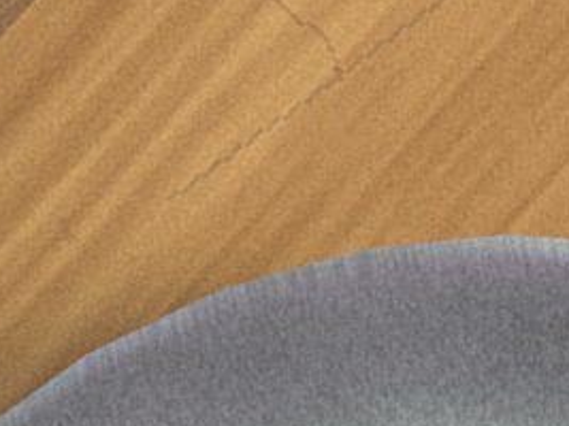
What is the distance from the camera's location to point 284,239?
0.482 feet

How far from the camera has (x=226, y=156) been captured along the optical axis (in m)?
0.149

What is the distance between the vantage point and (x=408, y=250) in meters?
0.123

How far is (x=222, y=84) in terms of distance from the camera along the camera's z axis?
15.0 centimetres

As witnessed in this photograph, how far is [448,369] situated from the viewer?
12.7cm
